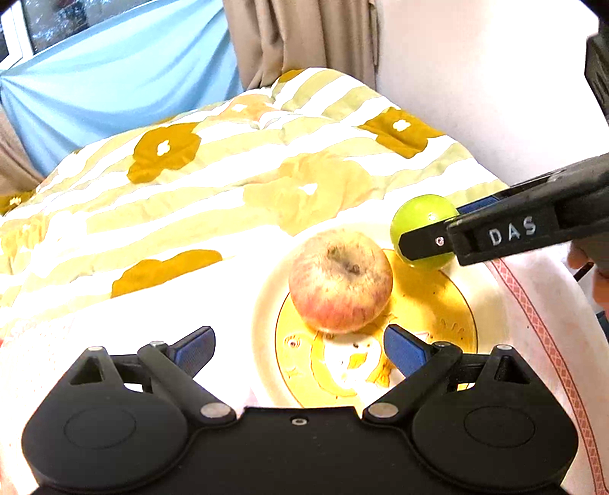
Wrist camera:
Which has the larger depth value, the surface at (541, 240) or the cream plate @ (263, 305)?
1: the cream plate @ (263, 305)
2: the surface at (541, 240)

1

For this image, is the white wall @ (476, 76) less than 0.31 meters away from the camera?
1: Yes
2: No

2

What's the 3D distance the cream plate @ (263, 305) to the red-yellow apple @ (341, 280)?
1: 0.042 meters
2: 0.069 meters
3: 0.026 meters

2

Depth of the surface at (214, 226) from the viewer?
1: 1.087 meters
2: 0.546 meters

2

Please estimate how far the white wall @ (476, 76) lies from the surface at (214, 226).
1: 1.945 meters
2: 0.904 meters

2

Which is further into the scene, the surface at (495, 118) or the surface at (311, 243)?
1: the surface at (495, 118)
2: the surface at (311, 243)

1

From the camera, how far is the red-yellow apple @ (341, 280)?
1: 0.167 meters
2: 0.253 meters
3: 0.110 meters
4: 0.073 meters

1

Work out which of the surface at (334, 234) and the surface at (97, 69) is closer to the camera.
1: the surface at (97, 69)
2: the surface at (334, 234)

2

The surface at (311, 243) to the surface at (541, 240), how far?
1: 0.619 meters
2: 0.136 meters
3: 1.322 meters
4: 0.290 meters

2

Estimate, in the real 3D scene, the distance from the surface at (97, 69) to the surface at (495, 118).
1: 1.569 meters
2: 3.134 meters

1

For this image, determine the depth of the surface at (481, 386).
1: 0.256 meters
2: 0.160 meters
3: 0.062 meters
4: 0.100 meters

3

